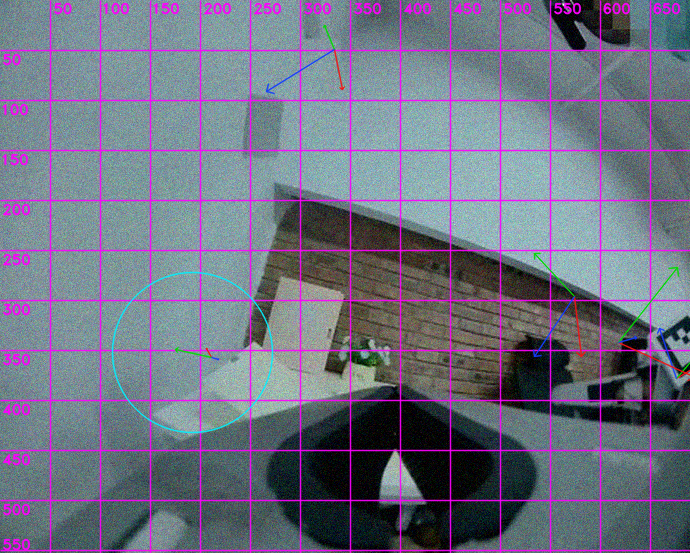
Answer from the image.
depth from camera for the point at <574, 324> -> 89.3 cm
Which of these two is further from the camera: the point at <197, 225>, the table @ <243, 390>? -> the point at <197, 225>
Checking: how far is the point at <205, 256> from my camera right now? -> 71.9 cm
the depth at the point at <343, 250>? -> 94.6 cm
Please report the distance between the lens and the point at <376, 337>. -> 89.4 cm
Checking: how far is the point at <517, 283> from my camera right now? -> 93.0 cm
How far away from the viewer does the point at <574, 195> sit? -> 86.2 cm
